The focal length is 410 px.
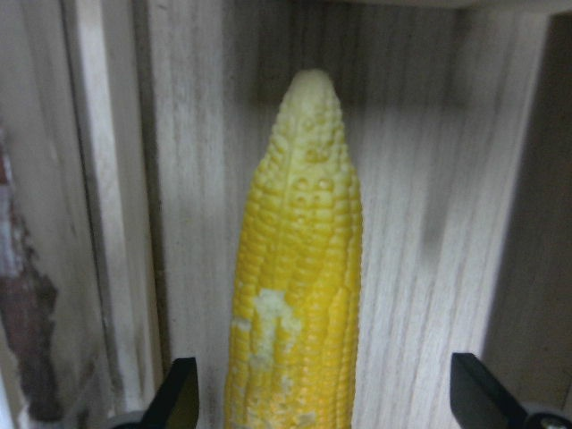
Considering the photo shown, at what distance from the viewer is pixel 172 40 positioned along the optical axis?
0.141m

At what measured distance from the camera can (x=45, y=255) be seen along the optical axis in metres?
0.093

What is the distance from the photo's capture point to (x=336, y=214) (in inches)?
4.11

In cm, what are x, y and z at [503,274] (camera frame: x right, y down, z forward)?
(9.6, 2.6, 18.6)

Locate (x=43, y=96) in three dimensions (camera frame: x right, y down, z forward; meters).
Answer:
(-0.055, -0.027, 0.093)

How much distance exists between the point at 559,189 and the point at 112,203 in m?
0.171

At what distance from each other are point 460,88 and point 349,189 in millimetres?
83

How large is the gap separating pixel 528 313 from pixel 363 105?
12.5cm

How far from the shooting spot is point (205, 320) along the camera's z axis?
0.178 meters

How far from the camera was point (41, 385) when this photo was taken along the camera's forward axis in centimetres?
9.7

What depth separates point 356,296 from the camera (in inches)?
4.47

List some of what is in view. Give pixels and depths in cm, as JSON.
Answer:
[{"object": "corn", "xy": [295, 286], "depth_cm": 10.6}]

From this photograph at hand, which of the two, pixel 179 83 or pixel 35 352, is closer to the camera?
pixel 35 352

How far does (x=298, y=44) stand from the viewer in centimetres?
14.7

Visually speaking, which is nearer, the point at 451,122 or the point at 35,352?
the point at 35,352

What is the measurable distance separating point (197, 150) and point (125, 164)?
1.30 inches

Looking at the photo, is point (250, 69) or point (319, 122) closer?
point (319, 122)

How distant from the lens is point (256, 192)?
0.109m
